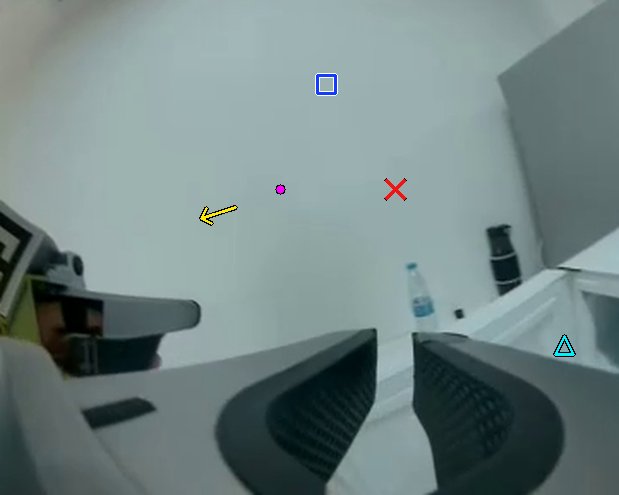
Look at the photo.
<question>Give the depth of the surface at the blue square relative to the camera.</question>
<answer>Approx. 731 millimetres.</answer>
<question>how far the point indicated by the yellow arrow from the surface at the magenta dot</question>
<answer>Approx. 257 millimetres.</answer>
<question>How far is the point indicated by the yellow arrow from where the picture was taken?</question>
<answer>Approx. 803 millimetres.</answer>
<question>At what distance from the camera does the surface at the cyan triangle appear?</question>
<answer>Approx. 233 millimetres.</answer>
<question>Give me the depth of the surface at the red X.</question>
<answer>Approx. 734 millimetres.</answer>
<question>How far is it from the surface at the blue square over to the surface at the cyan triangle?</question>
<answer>Approx. 880 millimetres.</answer>
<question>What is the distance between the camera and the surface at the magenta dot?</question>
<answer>Approx. 770 millimetres.</answer>
